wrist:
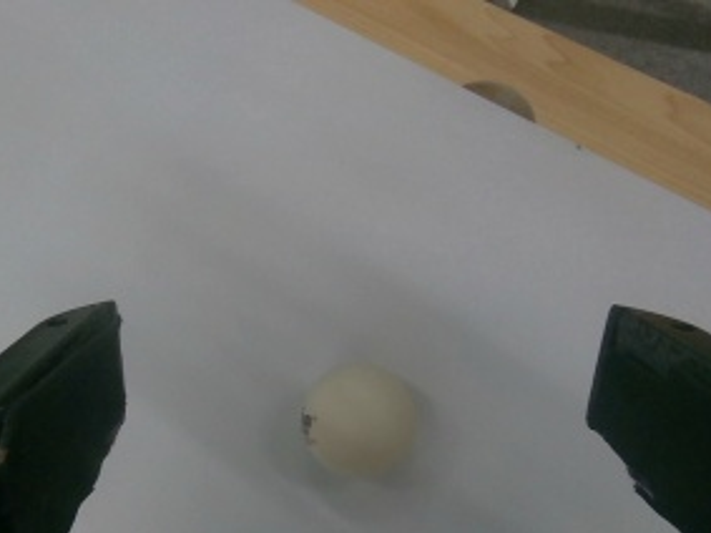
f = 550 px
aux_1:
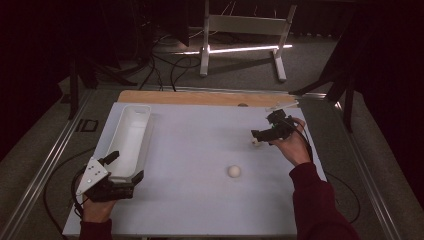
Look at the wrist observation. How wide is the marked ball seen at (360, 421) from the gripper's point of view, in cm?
4.1cm wide.

